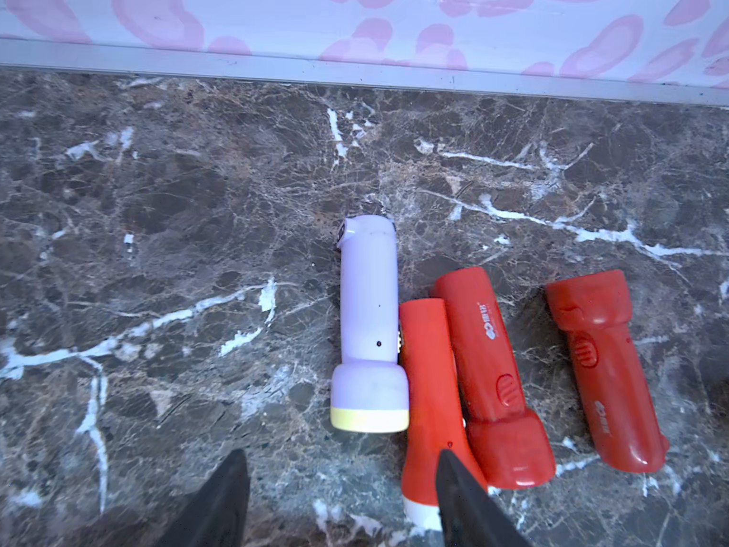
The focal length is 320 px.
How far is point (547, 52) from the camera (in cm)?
28.1
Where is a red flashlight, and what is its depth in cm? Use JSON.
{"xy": [508, 438], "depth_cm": 18.0}
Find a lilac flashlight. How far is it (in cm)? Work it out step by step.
Pixel: (368, 377)
Opposite edges: (369, 215), (369, 432)
Apparent span = 432 − 215 = 217 px
Physical span ≈ 11.7 cm
Distance from the camera = focal length × physical span ÷ apparent span = 320 × 11.7 ÷ 217 = 17.3 cm
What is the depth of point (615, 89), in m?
0.296
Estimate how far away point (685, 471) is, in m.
0.235
